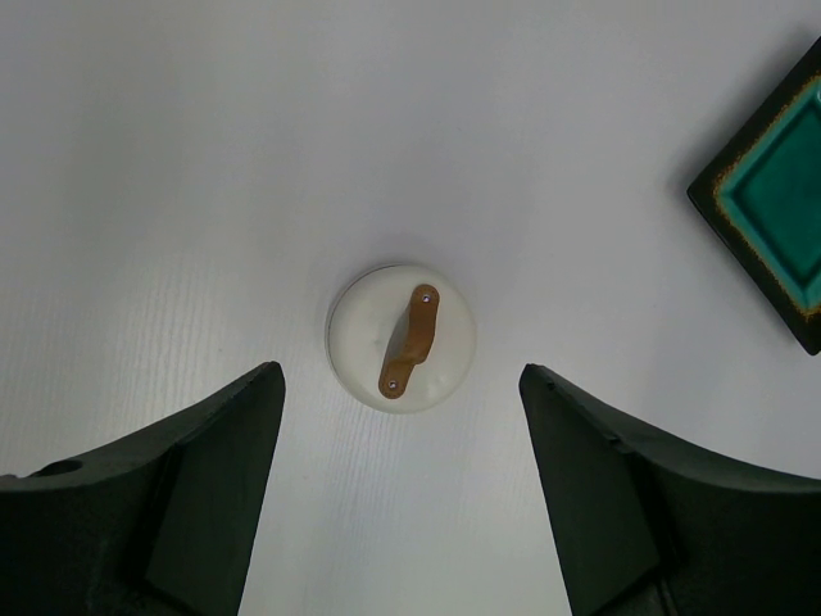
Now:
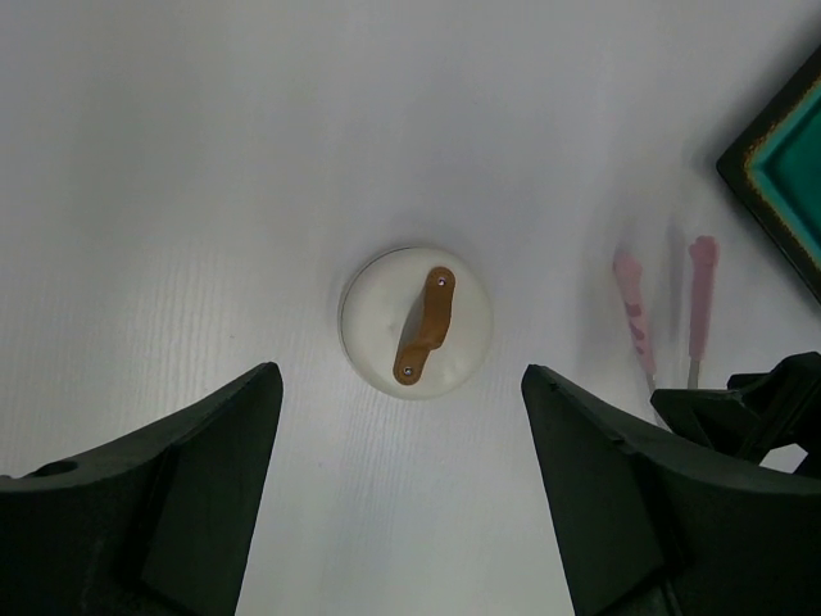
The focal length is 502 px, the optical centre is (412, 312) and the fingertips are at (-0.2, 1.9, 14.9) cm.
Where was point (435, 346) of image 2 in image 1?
[419, 360]
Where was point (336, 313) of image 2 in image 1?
[324, 328]
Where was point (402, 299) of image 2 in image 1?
[387, 315]
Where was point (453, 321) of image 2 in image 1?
[437, 337]
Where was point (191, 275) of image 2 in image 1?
[182, 286]
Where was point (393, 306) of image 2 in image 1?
[378, 321]
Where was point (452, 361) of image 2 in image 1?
[436, 376]
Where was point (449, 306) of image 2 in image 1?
[433, 322]
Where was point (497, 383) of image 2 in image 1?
[480, 398]
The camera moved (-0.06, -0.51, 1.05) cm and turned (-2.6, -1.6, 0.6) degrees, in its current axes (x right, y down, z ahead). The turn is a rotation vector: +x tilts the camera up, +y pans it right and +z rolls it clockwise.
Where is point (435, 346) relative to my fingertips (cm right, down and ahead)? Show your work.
Match in image 1: (419, 360)
Lens distortion: small
Without the rotation = (419, 360) rotated by (2.6, 1.6, -0.6) degrees = (433, 337)
Shift in y = 337 - 346 = -9 px, too small to triangulate
Depth ≈ 32.4 cm
Right of the camera = (x - centre x) · depth / focal length = (435 - 412) · 32.4 / 502 = 1.5 cm
Down from the camera = (y - centre y) · depth / focal length = (346 - 312) · 32.4 / 502 = 2.2 cm
Offset = (right, down, depth) - fingertips = (1.5, 2.2, 32.4) - (-0.2, 1.9, 14.9) = (1.7, 0.3, 17.5) cm
If I closed now, would that point be between the fingertips? no
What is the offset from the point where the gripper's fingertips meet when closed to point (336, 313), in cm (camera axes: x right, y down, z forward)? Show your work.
Match in image 1: (324, 328)
Lens distortion: small
Without the rotation = (324, 328) rotated by (2.6, 1.6, -0.6) degrees = (338, 306)
Shift in y = 306 - 313 = -7 px, too small to triangulate
Depth ≈ 34.7 cm
Right of the camera = (x - centre x) · depth / focal length = (336 - 412) · 34.7 / 502 = -5.3 cm
Down from the camera = (y - centre y) · depth / focal length = (313 - 312) · 34.7 / 502 = 0.1 cm
Offset = (right, down, depth) - fingertips = (-5.3, 0.1, 34.7) - (-0.2, 1.9, 14.9) = (-5.1, -1.8, 19.8) cm
If I closed now, would that point be between the fingertips? no
